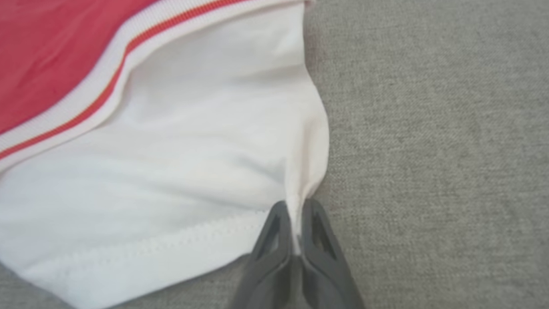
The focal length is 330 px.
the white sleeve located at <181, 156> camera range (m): 0.120
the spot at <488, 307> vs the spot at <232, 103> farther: spot at <232, 103>
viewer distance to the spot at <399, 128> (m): 0.112
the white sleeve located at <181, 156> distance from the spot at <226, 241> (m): 0.037
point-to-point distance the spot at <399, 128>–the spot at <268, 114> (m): 0.048
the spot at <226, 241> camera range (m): 0.102
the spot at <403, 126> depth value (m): 0.112
